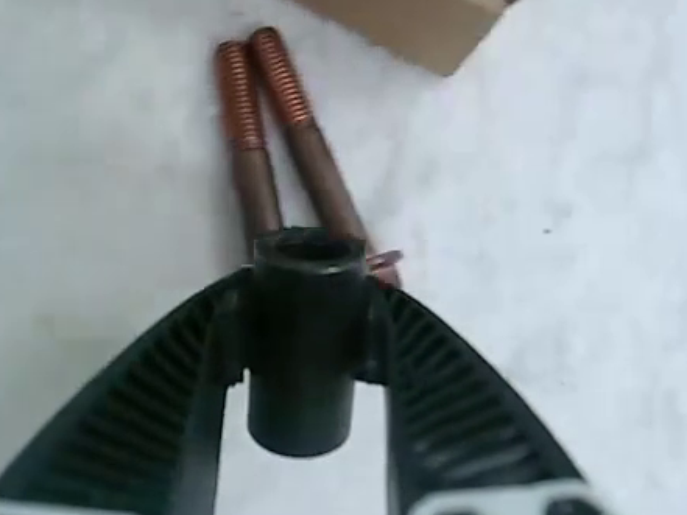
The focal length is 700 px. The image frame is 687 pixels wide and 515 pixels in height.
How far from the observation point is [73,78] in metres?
0.179

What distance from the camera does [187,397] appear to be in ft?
0.331

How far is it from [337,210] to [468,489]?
9.4cm

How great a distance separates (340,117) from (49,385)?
0.097 m

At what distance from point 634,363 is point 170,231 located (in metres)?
0.122

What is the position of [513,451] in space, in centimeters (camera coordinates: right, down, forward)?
(2.2, 2.5, 9.2)

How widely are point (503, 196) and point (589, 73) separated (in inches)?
1.77

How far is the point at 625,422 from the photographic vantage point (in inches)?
7.03

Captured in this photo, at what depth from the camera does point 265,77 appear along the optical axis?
176 millimetres

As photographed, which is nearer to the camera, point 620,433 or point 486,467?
point 486,467

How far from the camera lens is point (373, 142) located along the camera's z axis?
18.4 centimetres

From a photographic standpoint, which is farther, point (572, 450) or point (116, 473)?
point (572, 450)

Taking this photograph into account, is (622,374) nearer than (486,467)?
No

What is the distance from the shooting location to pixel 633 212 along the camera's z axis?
18.9cm

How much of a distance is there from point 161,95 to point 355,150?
0.173 feet

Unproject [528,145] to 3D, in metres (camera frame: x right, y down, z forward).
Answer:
(0.050, -0.030, 0.189)

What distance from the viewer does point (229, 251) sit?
0.574ft

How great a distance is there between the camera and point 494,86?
0.191m

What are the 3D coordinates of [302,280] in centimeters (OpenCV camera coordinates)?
(-0.7, 0.4, 11.6)

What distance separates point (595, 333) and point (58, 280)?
13.4 centimetres

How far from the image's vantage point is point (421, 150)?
186 millimetres
